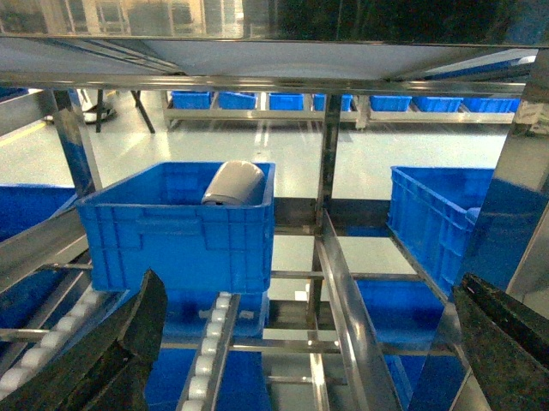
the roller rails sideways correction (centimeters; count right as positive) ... -11.0
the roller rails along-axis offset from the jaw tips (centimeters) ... 24.1
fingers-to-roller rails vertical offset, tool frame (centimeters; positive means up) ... -34.5
